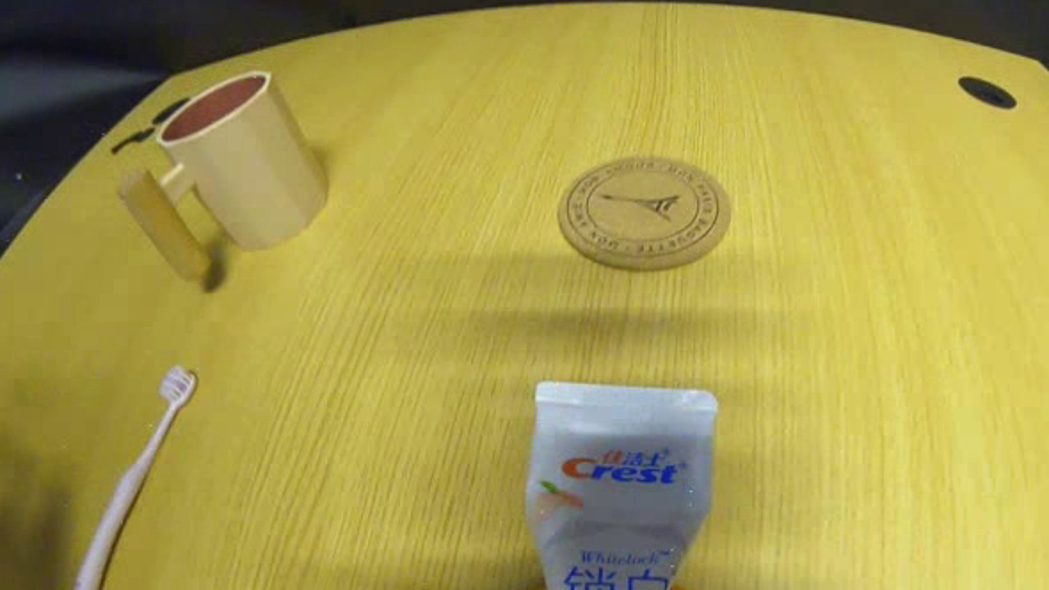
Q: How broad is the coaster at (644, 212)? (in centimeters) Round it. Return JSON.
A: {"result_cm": 9}
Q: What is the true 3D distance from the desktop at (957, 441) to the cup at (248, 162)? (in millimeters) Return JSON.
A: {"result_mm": 397}
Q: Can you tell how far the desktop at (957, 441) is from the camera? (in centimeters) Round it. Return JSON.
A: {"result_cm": 21}
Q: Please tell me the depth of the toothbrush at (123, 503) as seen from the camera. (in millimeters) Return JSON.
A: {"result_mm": 217}
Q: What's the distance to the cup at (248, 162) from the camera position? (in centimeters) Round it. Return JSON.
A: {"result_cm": 27}
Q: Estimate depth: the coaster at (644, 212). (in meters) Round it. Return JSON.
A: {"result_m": 0.30}
